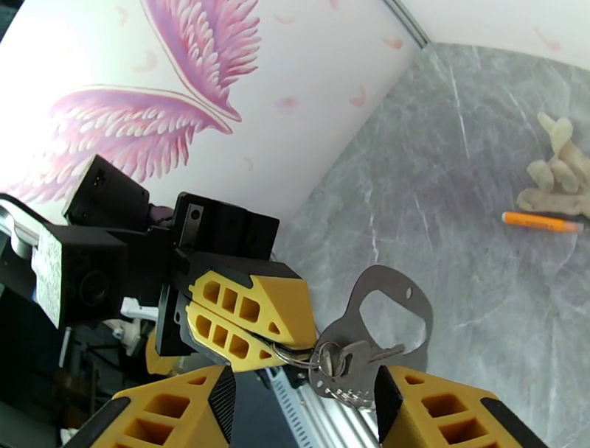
If the cream glove seen at 557,172 were slid straight up to the top edge of the photo, would it still be in the right half?
Answer: yes
To place a cup beside the grey keys seen at 340,363 on the side away from the cream glove seen at 557,172, should it go right or left of the grey keys seen at 340,363 in the image?
Answer: left
A scanner reads this picture one horizontal line at a time, beginning with the top line. Which of the grey keys seen at 340,363 or the orange pen seen at 543,221 does it reach first?
Answer: the orange pen
Would the grey keys seen at 340,363 take up less of the picture if it were relocated to the orange pen seen at 543,221's position?
Answer: yes
If the grey keys seen at 340,363 is struck on the side facing toward the orange pen seen at 543,221, which way does it get knocked from the camera's view, right or left?
Answer: left
